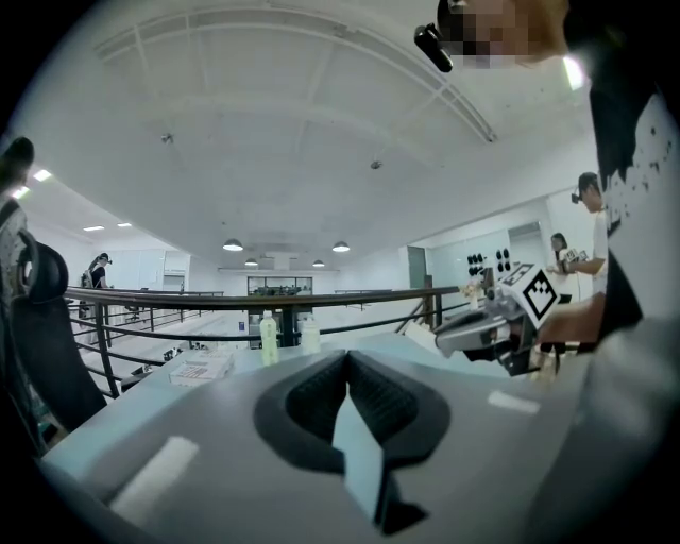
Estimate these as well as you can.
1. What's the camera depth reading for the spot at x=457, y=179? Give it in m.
2.69 m.
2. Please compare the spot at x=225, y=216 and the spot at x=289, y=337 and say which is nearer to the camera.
The spot at x=289, y=337.
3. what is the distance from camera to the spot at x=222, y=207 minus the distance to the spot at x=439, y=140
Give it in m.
1.53 m.
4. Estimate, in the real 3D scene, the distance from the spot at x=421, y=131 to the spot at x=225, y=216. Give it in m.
5.27 m.
